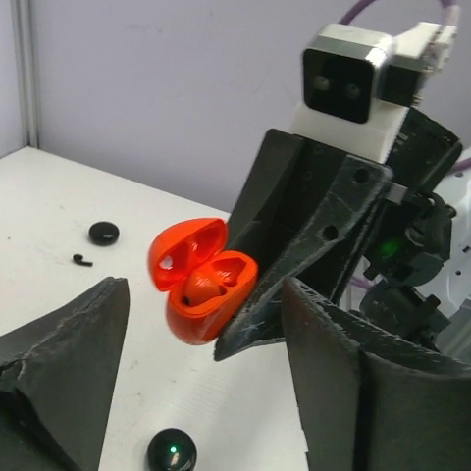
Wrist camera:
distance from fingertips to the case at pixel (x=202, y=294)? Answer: 0.010 m from the fingertips.
